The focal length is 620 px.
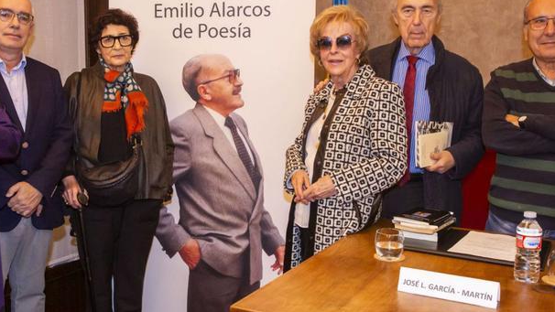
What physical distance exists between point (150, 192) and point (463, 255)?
61.9 inches

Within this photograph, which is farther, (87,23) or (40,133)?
(87,23)

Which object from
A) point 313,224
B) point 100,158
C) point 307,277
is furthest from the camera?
point 100,158

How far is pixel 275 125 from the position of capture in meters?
3.25

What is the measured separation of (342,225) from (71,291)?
204 centimetres

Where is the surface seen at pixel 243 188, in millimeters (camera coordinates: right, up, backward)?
(-181, -168, -3223)

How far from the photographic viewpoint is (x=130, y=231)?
3003mm

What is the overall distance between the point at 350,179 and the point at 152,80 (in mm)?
1278

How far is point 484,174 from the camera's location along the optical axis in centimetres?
353

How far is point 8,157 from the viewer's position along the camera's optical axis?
2.26m

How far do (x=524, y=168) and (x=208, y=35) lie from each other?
165cm

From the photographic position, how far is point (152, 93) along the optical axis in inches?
119

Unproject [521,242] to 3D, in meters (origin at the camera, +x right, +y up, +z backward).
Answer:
(0.68, -0.24, -1.77)

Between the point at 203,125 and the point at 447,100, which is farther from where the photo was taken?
the point at 203,125

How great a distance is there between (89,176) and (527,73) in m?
1.93

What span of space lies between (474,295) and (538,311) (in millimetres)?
145

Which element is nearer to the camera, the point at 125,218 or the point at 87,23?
the point at 125,218

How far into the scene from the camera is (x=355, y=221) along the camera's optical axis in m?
2.35

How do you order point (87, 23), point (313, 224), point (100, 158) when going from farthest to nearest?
point (87, 23) → point (100, 158) → point (313, 224)

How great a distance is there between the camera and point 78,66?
12.3 feet

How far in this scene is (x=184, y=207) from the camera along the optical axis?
3.26m

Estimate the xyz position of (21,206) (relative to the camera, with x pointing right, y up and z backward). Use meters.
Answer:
(-1.07, -0.21, -2.51)

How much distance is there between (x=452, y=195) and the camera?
8.87 ft
